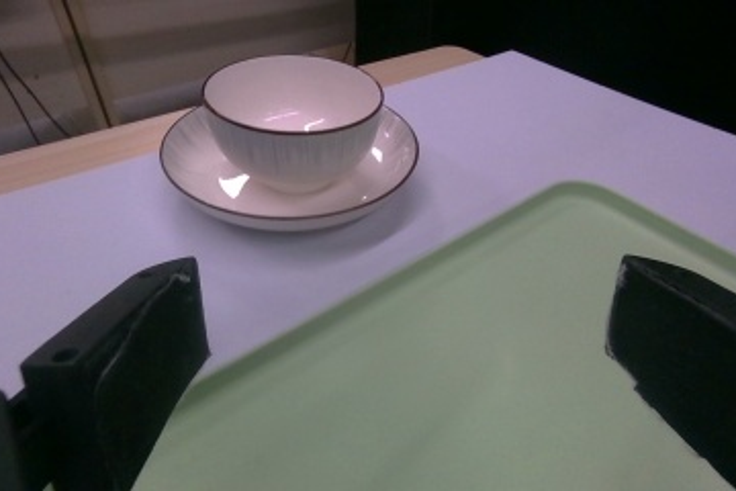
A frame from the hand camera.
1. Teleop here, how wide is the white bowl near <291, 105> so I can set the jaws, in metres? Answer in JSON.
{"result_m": 0.096}
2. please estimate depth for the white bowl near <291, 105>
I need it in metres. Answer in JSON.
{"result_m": 0.328}
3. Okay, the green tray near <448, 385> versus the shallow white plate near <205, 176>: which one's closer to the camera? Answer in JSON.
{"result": "green tray"}
